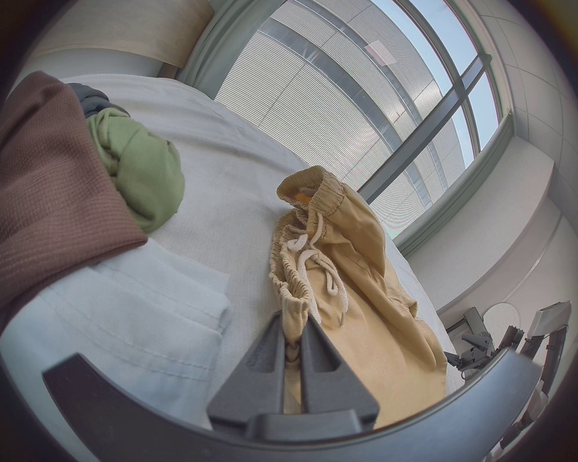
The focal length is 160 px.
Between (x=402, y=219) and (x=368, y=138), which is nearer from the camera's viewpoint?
(x=368, y=138)

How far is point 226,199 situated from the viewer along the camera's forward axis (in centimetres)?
17.4

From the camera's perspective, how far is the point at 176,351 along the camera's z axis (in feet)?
0.15

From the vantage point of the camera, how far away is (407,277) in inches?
23.90

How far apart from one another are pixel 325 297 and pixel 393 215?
164.9 centimetres

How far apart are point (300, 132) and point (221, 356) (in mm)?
1165

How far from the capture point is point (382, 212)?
1.37 meters

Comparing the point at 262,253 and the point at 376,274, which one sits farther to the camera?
the point at 376,274

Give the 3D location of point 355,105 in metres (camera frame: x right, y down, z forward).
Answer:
(0.472, -0.887, 0.851)

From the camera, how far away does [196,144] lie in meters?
0.21

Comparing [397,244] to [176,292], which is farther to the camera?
[397,244]

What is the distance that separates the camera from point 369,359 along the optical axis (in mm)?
122

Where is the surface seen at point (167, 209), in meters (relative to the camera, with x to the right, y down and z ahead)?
(-0.088, -0.016, 0.096)

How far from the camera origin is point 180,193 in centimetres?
11.3

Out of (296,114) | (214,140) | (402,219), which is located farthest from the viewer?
(402,219)

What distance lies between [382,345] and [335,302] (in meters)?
0.10

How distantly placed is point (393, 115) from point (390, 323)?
1.44 meters

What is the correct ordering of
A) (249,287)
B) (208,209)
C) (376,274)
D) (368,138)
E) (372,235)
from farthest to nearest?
(368,138)
(376,274)
(372,235)
(208,209)
(249,287)

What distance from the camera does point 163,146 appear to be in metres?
0.10

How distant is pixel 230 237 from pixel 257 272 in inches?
1.63

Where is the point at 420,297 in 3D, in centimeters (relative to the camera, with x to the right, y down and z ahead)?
(60.5, 30.3, 54.2)

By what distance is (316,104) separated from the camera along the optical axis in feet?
2.75

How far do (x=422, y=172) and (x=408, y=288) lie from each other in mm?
1283
